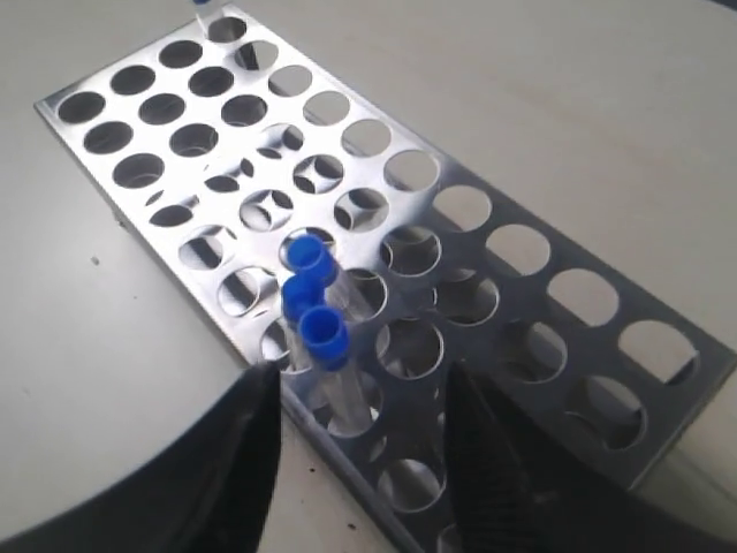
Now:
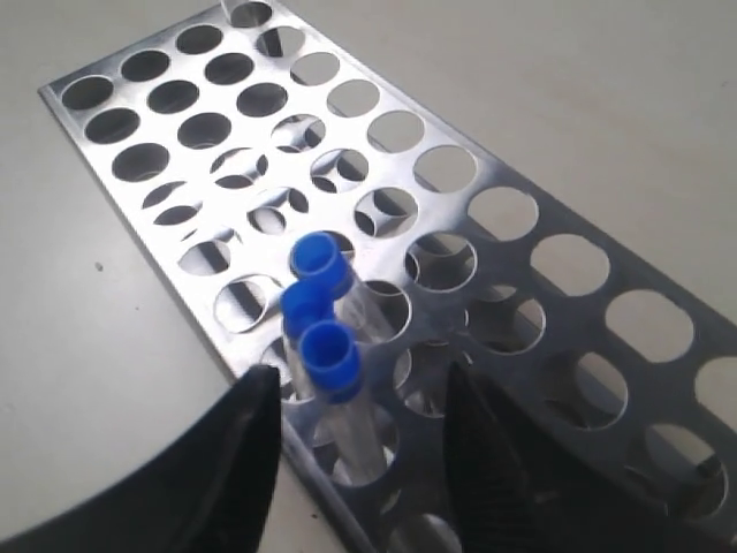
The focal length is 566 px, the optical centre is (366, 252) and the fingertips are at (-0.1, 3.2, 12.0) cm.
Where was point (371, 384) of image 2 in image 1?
[357, 354]
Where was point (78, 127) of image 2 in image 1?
[76, 139]
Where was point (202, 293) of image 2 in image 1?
[205, 284]
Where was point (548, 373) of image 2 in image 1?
[504, 340]
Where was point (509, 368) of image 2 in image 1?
[471, 337]
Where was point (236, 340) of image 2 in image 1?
[239, 323]
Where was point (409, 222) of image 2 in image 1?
[381, 216]
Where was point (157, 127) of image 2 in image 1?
[150, 138]
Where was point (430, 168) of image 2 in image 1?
[396, 165]
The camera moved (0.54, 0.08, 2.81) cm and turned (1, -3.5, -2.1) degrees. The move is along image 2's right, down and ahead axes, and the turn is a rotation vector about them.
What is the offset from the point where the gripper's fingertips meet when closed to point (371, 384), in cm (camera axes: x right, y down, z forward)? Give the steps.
Same point in image 1: (357, 354)
Lens distortion: small
With the camera's turn undone = (357, 354) rotated by (-1, 3.5, 2.1) degrees = (388, 365)
Parallax in y = 365 - 384 = -19 px
Pixels from centre = 365 - 252 = 113 px
Depth = (focal length · move down - pixels from centre · move ahead) / parallax = (566 · 0.08 - 113 · 2.81) / (-19) = (45.28 - 317.53) / (-19) = -272.25 / (-19) = 14.3 cm
Right of the camera = (x - centre x) · depth / focal length = (371 - 366) · 14.3 / 566 = 0.1 cm
Down from the camera = (y - centre y) · depth / focal length = (384 - 252) · 14.3 / 566 = 3.3 cm
Offset = (right, down, depth) - fingertips = (0.1, 3.3, 14.3) - (-0.1, 3.2, 12.0) = (0.2, 0.1, 2.3) cm
Between the fingers? no
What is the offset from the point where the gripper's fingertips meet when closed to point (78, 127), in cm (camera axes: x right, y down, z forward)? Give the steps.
Same point in image 1: (76, 139)
Lens distortion: small
With the camera's turn undone = (76, 139) rotated by (-1, 3.5, 2.1) degrees = (123, 143)
Parallax in x = 123 - 78 = 45 px
Pixels from centre = 123 - 366 = -243 px
Depth = (focal length · move right - pixels from centre · move ahead) / parallax = (566 · 0.54 - (-243) · 2.81) / 45 = (305.64 - (-682.83)) / 45 = 988.47 / 45 = 22.0 cm
Right of the camera = (x - centre x) · depth / focal length = (78 - 366) · 22.0 / 566 = -11.2 cm
Down from the camera = (y - centre y) · depth / focal length = (127 - 252) · 22.0 / 566 = -4.9 cm
Offset = (right, down, depth) - fingertips = (-11.2, -4.9, 22.0) - (-0.1, 3.2, 12.0) = (-11.1, -8.1, 10.0) cm
Between the fingers? no
